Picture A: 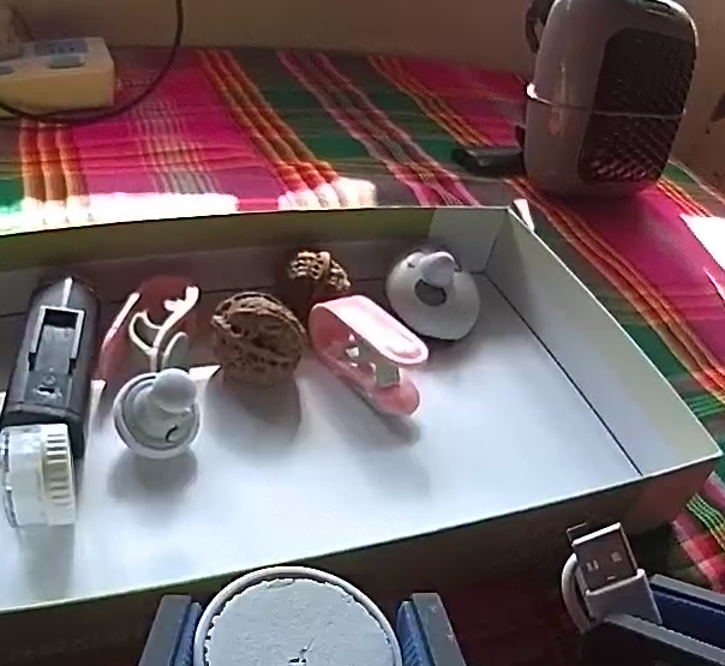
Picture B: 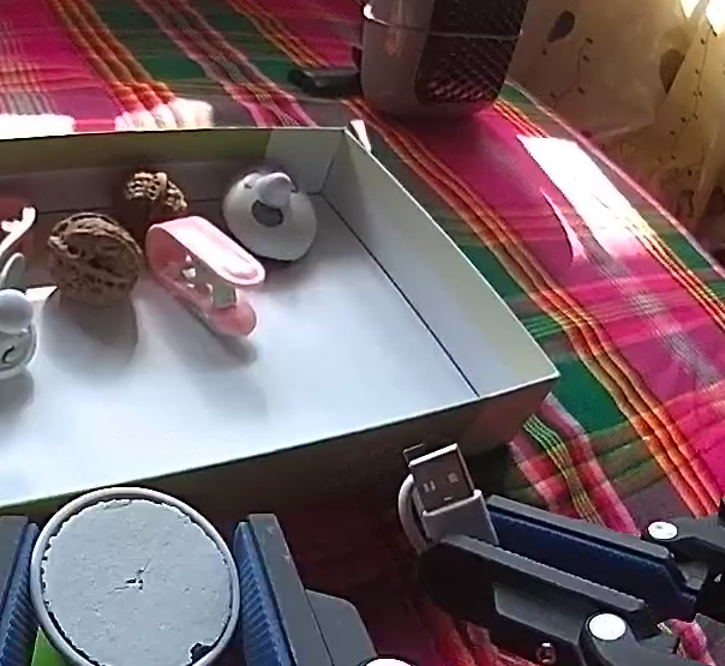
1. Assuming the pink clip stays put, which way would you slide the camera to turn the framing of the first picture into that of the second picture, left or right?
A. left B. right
B.
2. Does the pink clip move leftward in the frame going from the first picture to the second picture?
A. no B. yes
B.
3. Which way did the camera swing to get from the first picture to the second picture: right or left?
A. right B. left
A.
